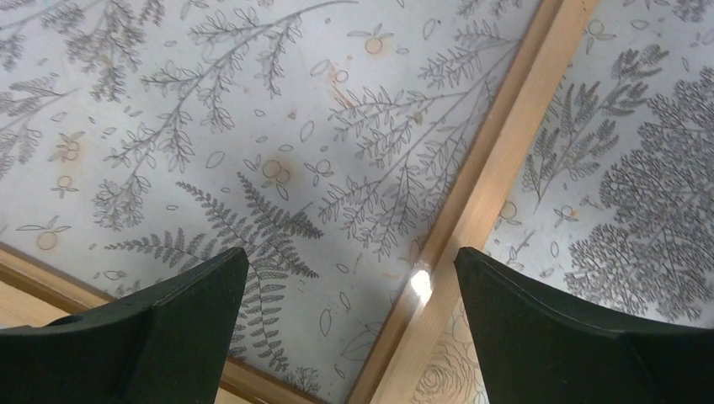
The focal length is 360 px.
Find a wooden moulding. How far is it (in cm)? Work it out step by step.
Location: (397, 359)
Edges: (452, 191), (496, 213)
Size in pixels = √((496 − 452)² + (213 − 191)²) = 49 px
Physical size ≈ 2.2 cm
Distance from the camera = focal length × physical size / size in pixels = 360 × 2.2 / 49 = 16.2 cm
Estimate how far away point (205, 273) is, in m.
0.109
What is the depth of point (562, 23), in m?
0.165
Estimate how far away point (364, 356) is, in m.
0.169
